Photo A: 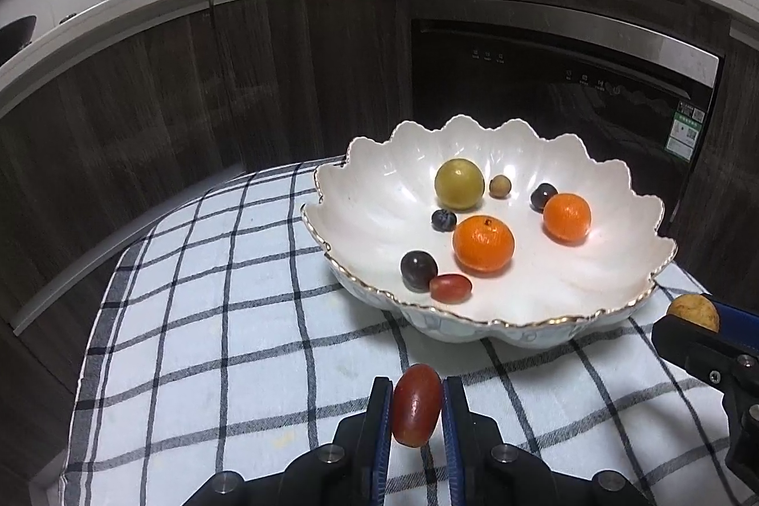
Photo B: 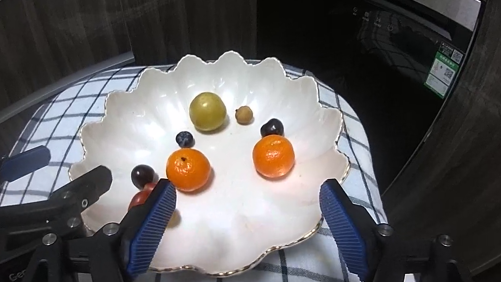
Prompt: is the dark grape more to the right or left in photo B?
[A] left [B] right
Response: [A]

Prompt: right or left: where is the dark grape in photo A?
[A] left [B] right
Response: [B]

